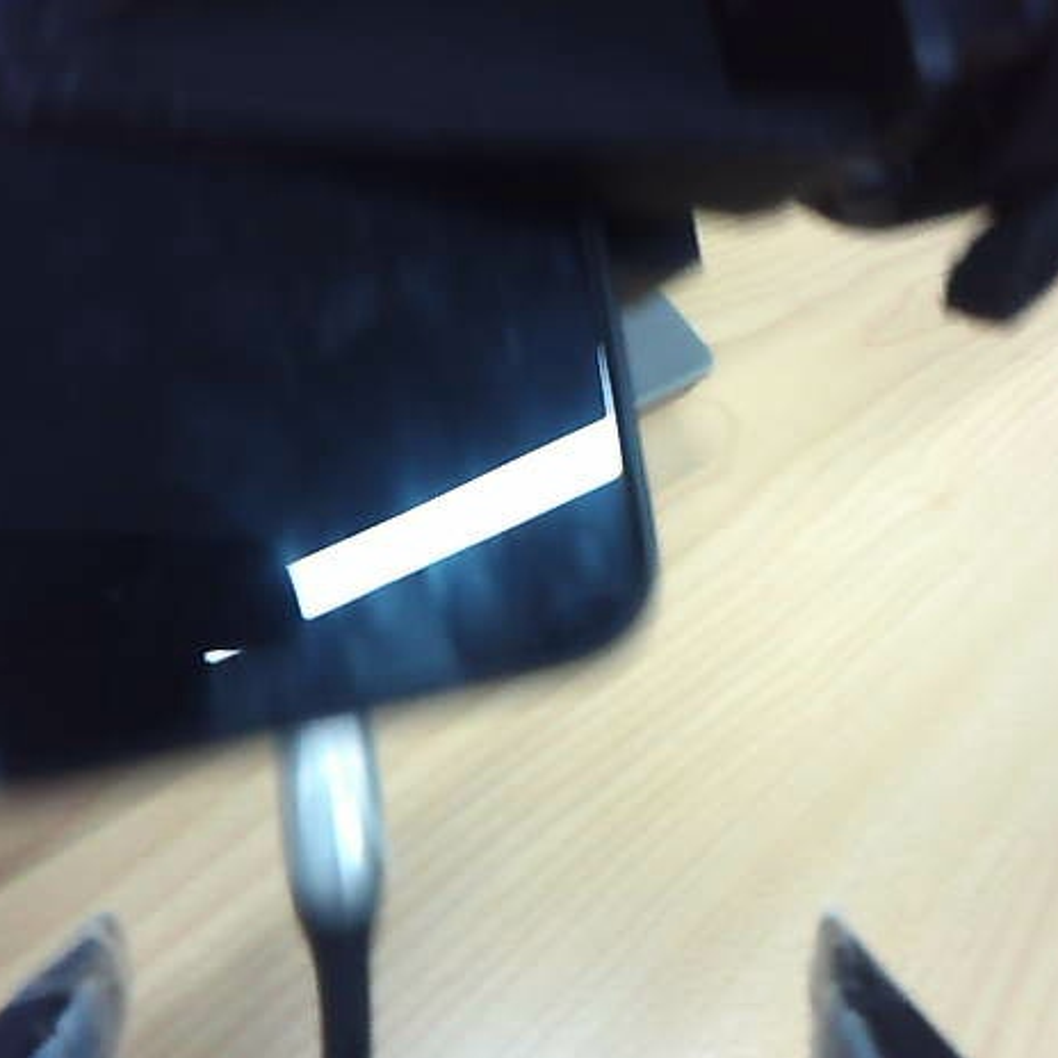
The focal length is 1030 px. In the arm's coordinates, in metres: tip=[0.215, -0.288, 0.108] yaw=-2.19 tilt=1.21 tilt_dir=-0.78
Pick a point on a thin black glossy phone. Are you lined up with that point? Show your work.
Thin black glossy phone: at (265, 454)
Going straight down, the gripper lands: below the picture
Offset right in the picture ≈ -0.029 m
Offset up in the picture ≈ 0.038 m
Picture right, in the arm's axes = (cos(yaw), sin(yaw)) = (cos(-2.19), sin(-2.19)) = (-0.580, -0.814)
Picture up, in the arm's axes = (-sin(yaw), cos(yaw)) = (0.814, -0.580)
Move = offset right × picture right + offset up × picture up = -0.029 × (-0.580, -0.814) + 0.038 × (0.814, -0.580) = (0.048, 0.002) m
Target = tip + move = (0.215, -0.288) + (0.048, 0.002) = (0.263, -0.286) m
Distance to move = √(0.048² + 0.002²) = 0.048 m
Lined up (within 0.02 m)? 0.048 ≥ 0.02, so no
